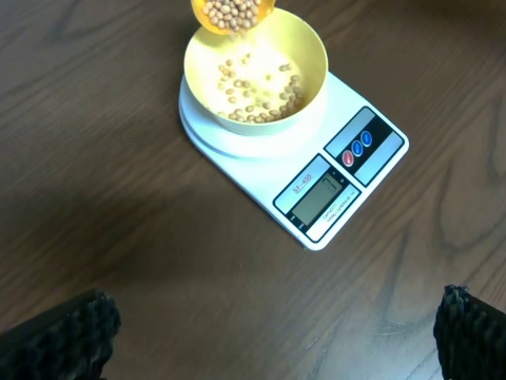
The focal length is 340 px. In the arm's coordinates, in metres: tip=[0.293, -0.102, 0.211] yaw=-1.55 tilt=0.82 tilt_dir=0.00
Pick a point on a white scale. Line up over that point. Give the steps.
White scale: pixel (311, 169)
Where the gripper would land: (273, 316)
Gap right in the picture: about 0.034 m
Gap up in the picture: about 0.129 m
Picture right, in the arm's axes = (cos(yaw), sin(yaw)) = (cos(-1.55), sin(-1.55)) = (0.021, -1.000)
Picture up, in the arm's axes = (-sin(yaw), cos(yaw)) = (1.000, 0.021)
Move = gap right * picture right + gap up * picture up = 0.034 * (0.021, -1.000) + 0.129 * (1.000, 0.021) = (0.130, -0.031) m
Goal = tip + move = (0.293, -0.102) + (0.130, -0.031) = (0.423, -0.133) m
Length of the move = sqrt(0.130^2 + (-0.031)^2) = 0.134 m
Lined up to begin with (within 0.02 m)? 0.134 >= 0.02, so no
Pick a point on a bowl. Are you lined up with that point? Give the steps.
Bowl: pixel (283, 40)
Where the gripper would land: (273, 316)
Gap right in the picture: about 0.005 m
Gap up in the picture: about 0.242 m
Picture right, in the arm's axes = (cos(yaw), sin(yaw)) = (cos(-1.55), sin(-1.55)) = (0.021, -1.000)
Picture up, in the arm's axes = (-sin(yaw), cos(yaw)) = (1.000, 0.021)
Move = gap right * picture right + gap up * picture up = 0.005 * (0.021, -1.000) + 0.242 * (1.000, 0.021) = (0.242, 0.000) m
Goal = tip + move = (0.293, -0.102) + (0.242, 0.000) = (0.535, -0.102) m
Length of the move = sqrt(0.242^2 + 0.000^2) = 0.242 m
Lined up (within 0.02 m)? 0.242 >= 0.02, so no
